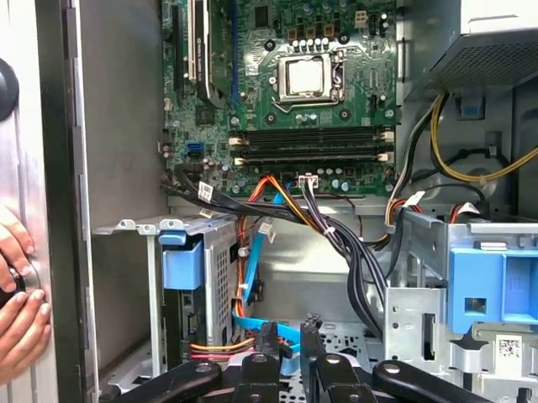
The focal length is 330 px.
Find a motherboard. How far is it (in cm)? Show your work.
Location: (281, 86)
Edge pixels: (164, 98), (395, 98)
Span in pixels = 395 - 164 = 231 px
Real span ~ 24.0 cm
Depth = focal length * real span / span in pixels = 330 * 24.0 / 231 = 34.3 cm
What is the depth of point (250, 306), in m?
0.361
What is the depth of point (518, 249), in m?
0.177
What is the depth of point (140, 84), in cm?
32.9
